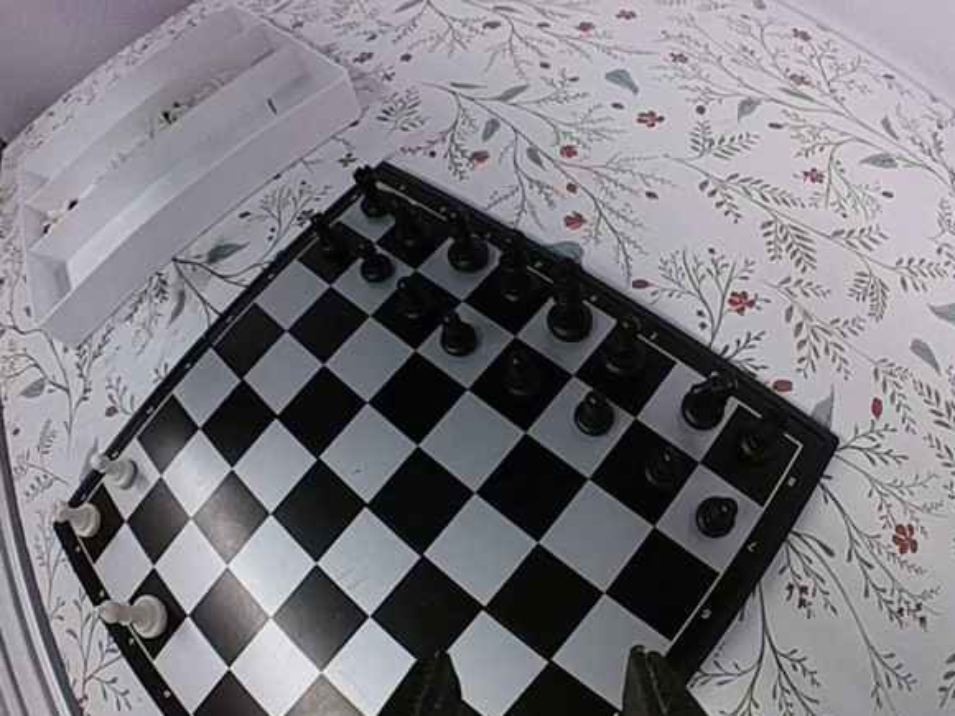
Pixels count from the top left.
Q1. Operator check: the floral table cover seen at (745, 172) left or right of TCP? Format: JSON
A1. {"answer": "right"}

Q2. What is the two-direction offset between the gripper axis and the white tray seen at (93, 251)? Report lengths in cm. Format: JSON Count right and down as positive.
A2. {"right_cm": -32.9, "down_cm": -4.4}

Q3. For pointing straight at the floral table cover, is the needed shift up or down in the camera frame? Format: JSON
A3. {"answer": "up"}

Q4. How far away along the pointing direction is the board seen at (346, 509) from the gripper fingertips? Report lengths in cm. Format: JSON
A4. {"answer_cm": 11.5}

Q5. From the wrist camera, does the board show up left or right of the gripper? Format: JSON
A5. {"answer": "left"}

